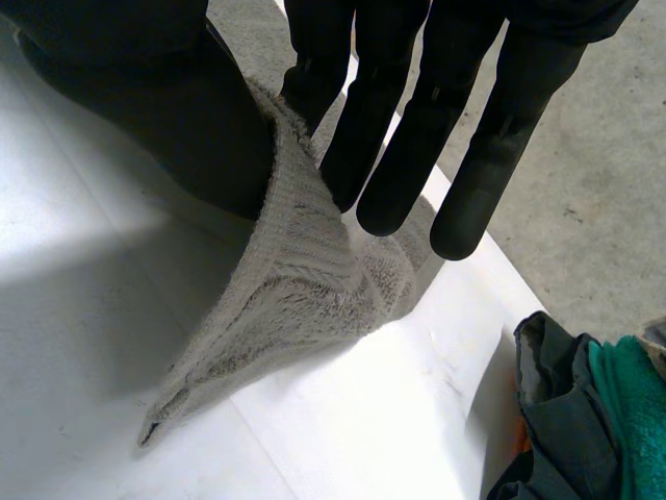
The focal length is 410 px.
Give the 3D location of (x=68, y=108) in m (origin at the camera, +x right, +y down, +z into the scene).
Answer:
(-0.122, -0.064, 0.190)

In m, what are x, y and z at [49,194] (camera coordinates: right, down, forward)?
(-0.111, -0.021, 0.161)

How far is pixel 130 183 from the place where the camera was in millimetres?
191

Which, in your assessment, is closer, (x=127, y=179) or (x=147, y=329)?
(x=147, y=329)

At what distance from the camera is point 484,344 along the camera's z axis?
371mm

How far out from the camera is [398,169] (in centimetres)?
13.1

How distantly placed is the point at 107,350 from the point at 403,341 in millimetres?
188

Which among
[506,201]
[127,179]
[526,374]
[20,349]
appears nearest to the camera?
[20,349]

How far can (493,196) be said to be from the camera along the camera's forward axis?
4.76 inches

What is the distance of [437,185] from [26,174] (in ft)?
1.624

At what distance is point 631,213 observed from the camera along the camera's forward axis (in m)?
0.537

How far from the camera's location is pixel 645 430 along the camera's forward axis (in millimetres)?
219

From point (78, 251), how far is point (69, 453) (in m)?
0.072

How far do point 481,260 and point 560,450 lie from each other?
1.038 feet

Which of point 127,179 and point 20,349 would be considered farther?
point 127,179

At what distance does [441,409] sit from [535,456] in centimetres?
5.9

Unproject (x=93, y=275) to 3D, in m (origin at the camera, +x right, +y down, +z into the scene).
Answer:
(-0.090, 0.011, 0.155)

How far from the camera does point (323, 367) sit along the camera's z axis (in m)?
0.213

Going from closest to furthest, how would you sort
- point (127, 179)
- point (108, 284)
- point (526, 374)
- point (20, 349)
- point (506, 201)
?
point (20, 349) → point (108, 284) → point (127, 179) → point (526, 374) → point (506, 201)

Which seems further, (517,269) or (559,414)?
(517,269)

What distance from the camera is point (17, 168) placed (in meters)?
0.158

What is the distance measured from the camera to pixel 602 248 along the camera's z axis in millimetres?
564
